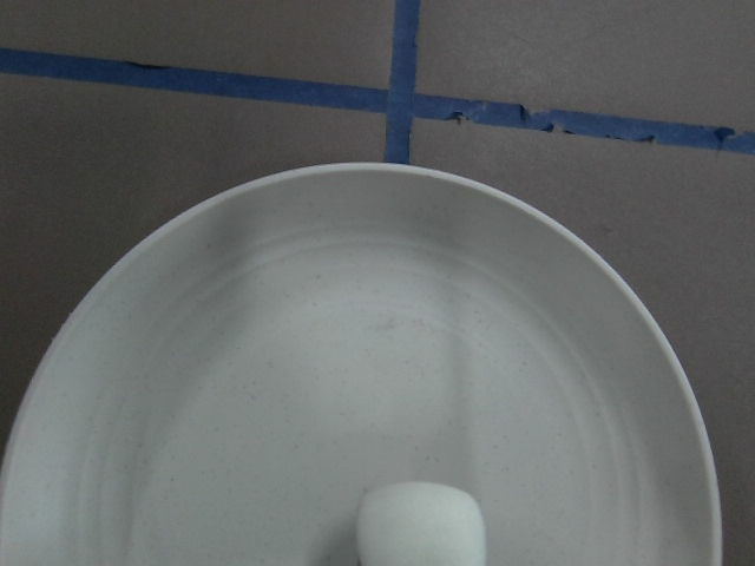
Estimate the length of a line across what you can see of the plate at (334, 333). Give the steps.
Physical size ~ 18.8 cm
Opposite edges: (40, 364), (678, 364)
Apparent size = 678 - 40 = 638 px
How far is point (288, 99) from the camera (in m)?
0.206
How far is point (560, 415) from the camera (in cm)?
18.2
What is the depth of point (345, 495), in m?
0.173
